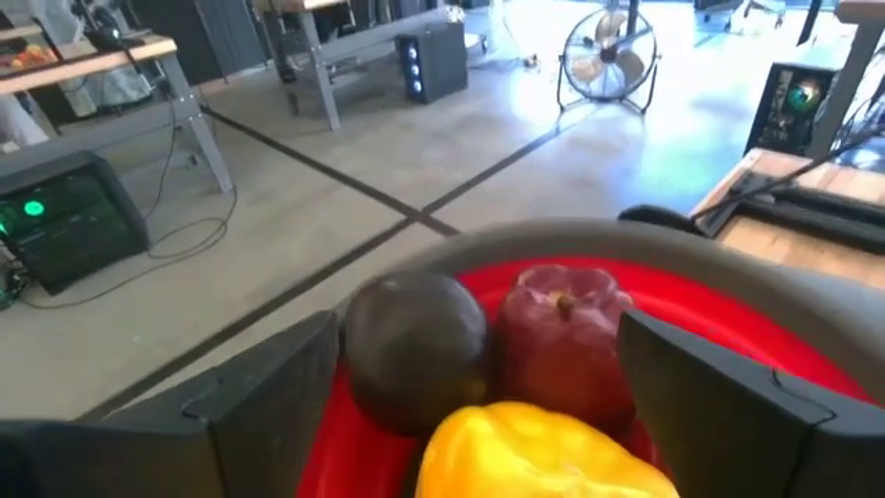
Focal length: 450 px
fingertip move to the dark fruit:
2.0 centimetres to the left, 2.0 centimetres down, 2.5 centimetres forward
